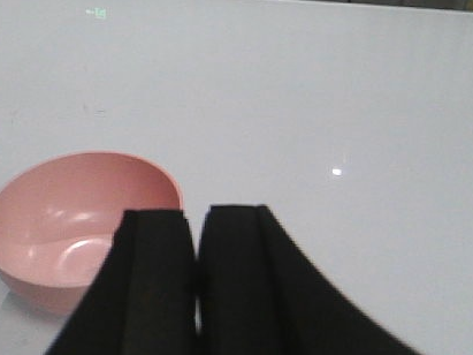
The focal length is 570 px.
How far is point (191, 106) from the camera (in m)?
0.611
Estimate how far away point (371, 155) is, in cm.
52.9
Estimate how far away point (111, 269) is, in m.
0.089
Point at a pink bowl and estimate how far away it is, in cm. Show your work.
Location: (46, 228)
Edge pixels: (3, 281), (135, 157)
Span in pixels = sqrt((135 - 3)^2 + (281 - 157)^2) = 181 px
Actual span: about 13.1 cm
Distance from the camera = focal length * actual span / span in pixels = 570 * 13.1 / 181 = 41.3 cm
